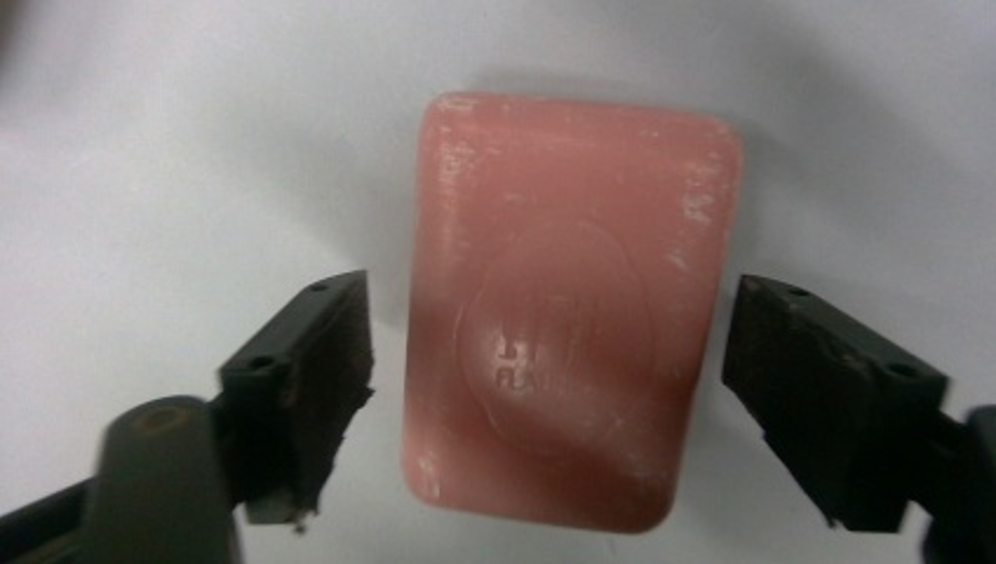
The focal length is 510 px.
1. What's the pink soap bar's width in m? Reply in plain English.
Best guess: 0.051 meters.
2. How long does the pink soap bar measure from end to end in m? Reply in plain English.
That's around 0.075 meters.
